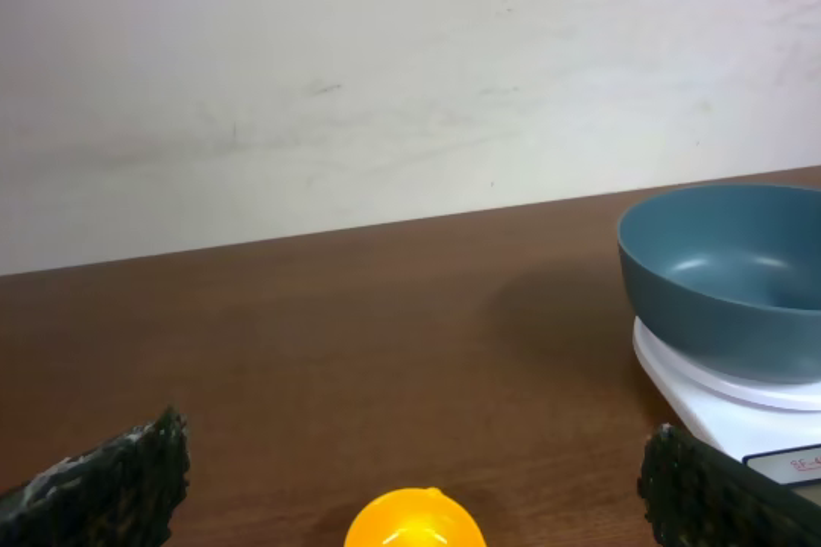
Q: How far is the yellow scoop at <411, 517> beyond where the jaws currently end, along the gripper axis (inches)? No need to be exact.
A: Roughly 4 inches
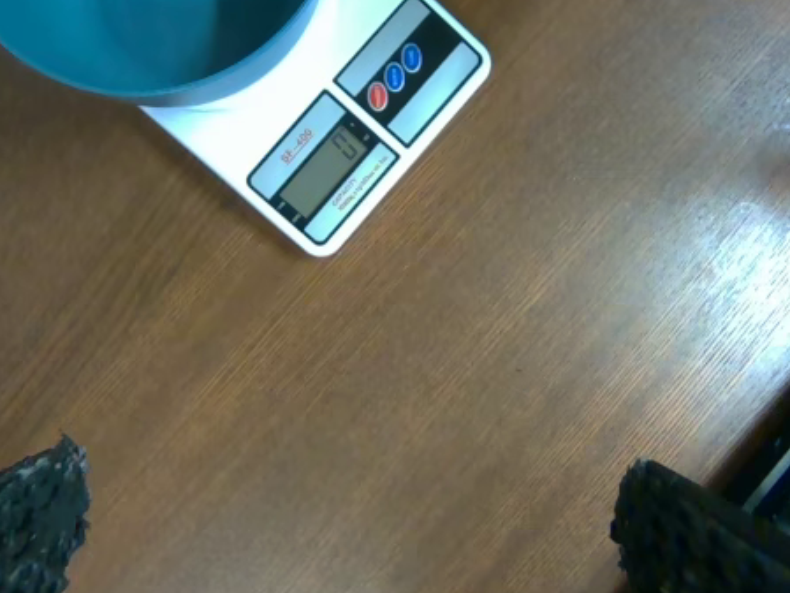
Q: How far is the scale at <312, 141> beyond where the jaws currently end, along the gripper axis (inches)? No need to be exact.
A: Roughly 10 inches
